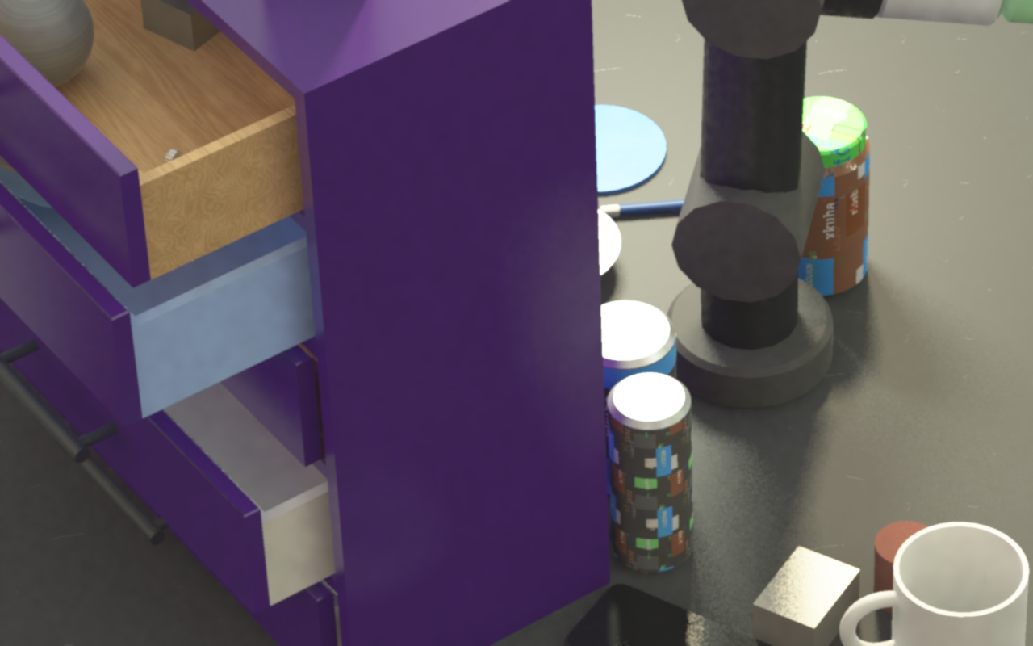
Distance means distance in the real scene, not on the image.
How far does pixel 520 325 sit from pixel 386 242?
144 millimetres

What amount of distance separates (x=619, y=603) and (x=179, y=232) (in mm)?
496

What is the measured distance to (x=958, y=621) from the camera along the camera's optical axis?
284.8cm

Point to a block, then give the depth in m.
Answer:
[805, 601], 2.921 m

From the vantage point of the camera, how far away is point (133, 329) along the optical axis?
2624 mm

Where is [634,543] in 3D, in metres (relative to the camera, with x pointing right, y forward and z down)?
(0.076, 2.972, 0.142)

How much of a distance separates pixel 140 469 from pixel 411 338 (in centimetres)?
23.9

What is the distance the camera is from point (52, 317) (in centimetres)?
268.9

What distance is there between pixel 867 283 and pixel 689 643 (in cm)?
37.9

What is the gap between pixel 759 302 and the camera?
307.2 centimetres

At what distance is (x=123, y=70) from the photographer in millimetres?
2752

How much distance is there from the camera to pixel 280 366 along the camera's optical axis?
107.88 inches

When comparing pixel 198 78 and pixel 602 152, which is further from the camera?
pixel 602 152

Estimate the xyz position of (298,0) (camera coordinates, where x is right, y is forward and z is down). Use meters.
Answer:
(-0.125, 2.642, -0.185)

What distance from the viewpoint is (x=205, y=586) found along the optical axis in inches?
117.99

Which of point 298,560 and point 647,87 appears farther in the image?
point 647,87

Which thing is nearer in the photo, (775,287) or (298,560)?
(298,560)

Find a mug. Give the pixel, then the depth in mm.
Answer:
[951,590], 2943 mm

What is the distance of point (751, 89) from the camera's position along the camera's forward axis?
2951 mm
